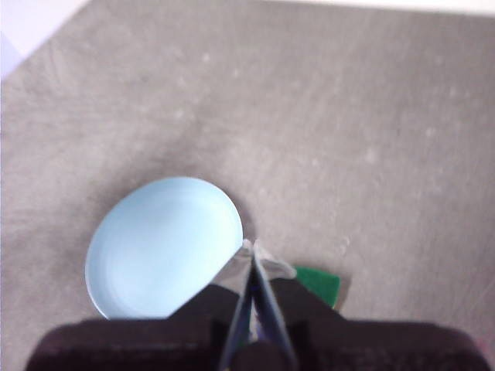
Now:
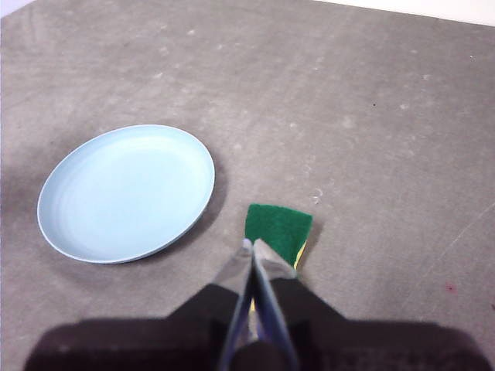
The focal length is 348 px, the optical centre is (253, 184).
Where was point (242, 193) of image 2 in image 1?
[270, 245]
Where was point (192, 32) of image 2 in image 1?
[207, 57]
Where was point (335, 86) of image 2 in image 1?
[356, 112]
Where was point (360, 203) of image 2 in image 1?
[387, 251]
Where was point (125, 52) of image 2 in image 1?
[145, 89]
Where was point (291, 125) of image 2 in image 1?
[314, 163]
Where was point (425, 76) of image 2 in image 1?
[452, 92]
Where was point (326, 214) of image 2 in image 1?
[353, 266]
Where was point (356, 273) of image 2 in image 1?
hidden
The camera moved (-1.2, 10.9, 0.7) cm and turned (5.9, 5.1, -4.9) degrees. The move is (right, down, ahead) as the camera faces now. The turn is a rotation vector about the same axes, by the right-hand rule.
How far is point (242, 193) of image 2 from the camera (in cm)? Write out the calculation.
In image 1: (270, 245)
Lens distortion: small
Without the rotation = (270, 245) rotated by (-5.9, -5.1, 4.9) degrees = (232, 283)
Disparity in y = 283 − 193 = 90 px
Pixels from centre = 283 − 184 = 99 px
Depth = (focal length × move down − pixels from centre × move ahead) / disparity = (348 × 10.9 − 99 × 0.7) / 90 = (3793.2 − 69.3) / 90 = 3723.9 / 90 = 41.4 cm
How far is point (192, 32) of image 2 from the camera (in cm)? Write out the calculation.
In image 1: (207, 57)
Lens distortion: small
Without the rotation = (207, 57) rotated by (-5.9, -5.1, 4.9) degrees = (186, 90)
Disparity in y = 90 − 32 = 58 px
Pixels from centre = 90 − 184 = -94 px
Depth = (focal length × move down − pixels from centre × move ahead) / disparity = (348 × 10.9 − (-94) × 0.7) / 58 = (3793.2 − (-65.8)) / 58 = 3859 / 58 = 66.5 cm
